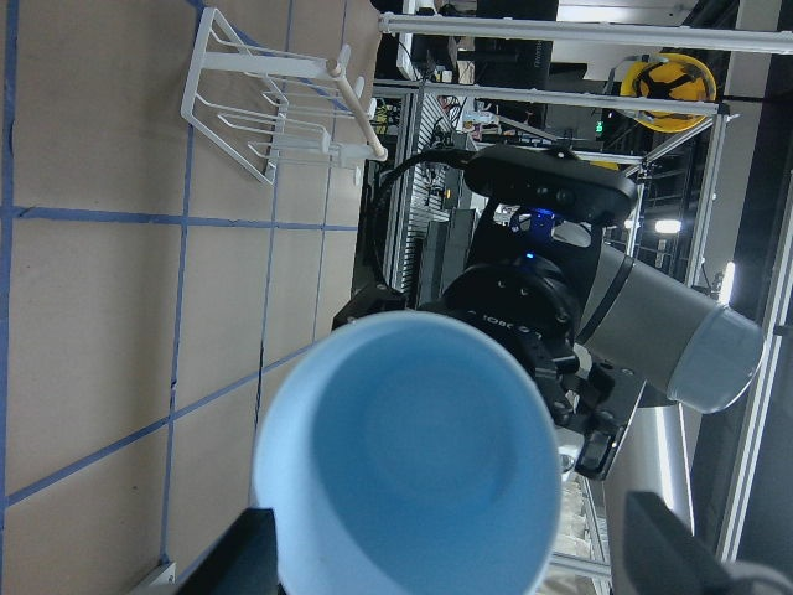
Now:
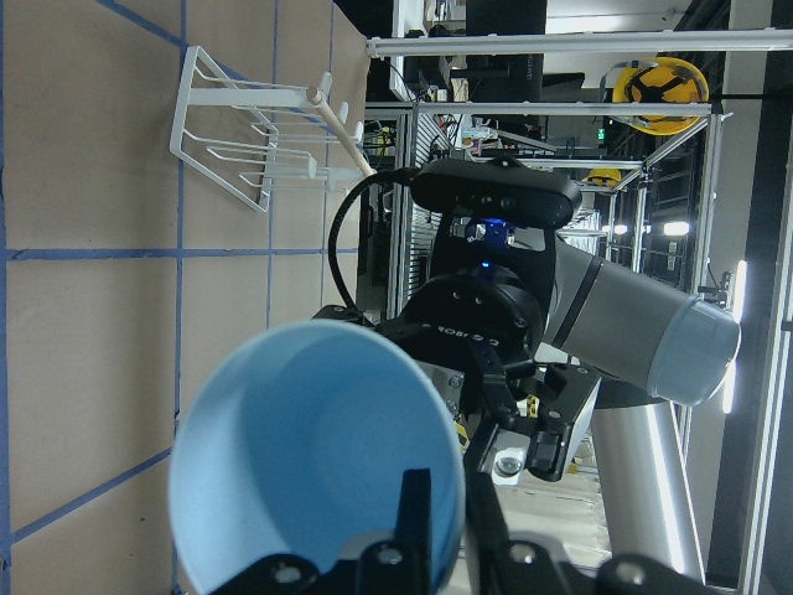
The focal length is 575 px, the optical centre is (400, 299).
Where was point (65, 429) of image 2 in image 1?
[63, 393]
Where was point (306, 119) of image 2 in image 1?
[316, 91]
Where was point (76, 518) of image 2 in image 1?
[70, 484]
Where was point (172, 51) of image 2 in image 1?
[189, 11]
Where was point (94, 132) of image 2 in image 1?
[107, 89]
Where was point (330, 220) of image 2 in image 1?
[336, 196]
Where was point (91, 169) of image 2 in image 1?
[101, 128]
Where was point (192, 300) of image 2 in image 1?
[195, 270]
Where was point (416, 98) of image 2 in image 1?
[423, 78]
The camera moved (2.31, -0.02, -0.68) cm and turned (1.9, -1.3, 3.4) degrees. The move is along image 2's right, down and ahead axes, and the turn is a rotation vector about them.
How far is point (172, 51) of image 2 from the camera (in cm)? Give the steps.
Match in image 1: (189, 11)
Lens distortion: small
With the camera's turn undone = (189, 11) rotated by (-1.9, 1.3, -3.4) degrees = (191, 49)
Parallax in x = 191 - 172 = 19 px
Pixels from centre = 191 - 400 = -209 px
Depth = (focal length * move right - pixels from centre * move ahead) / parallax = (575 * 2.31 - (-209) * (-0.68)) / 19 = (1328.25 - 142.12) / 19 = 1186.13 / 19 = 62.4 cm
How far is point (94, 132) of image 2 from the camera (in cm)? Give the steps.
Match in image 1: (107, 89)
Lens distortion: small
With the camera's turn undone = (107, 89) rotated by (-1.9, 1.3, -3.4) degrees = (115, 129)
Parallax in x = 115 - 94 = 21 px
Pixels from centre = 115 - 400 = -285 px
Depth = (focal length * move right - pixels from centre * move ahead) / parallax = (575 * 2.31 - (-285) * (-0.68)) / 21 = (1328.25 - 193.8) / 21 = 1134.45 / 21 = 54.0 cm
